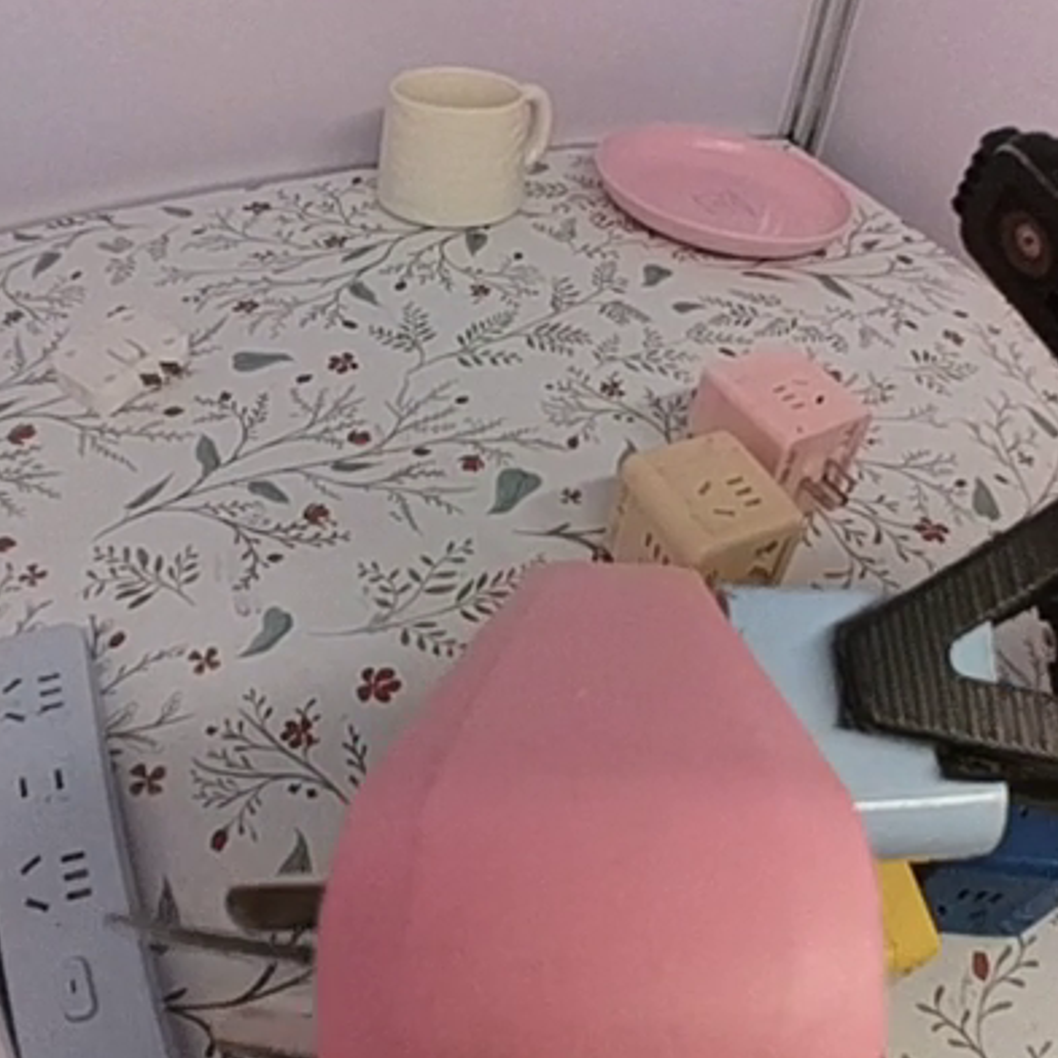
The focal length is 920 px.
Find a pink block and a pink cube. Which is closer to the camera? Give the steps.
Pink block: at (598, 935), depth ≈ 4.4 cm
Pink cube: at (798, 421), depth ≈ 39.0 cm
Depths: 4.4 < 39.0
Closer to the camera: pink block
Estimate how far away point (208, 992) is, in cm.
23.6
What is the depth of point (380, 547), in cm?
38.0
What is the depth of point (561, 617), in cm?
9.8
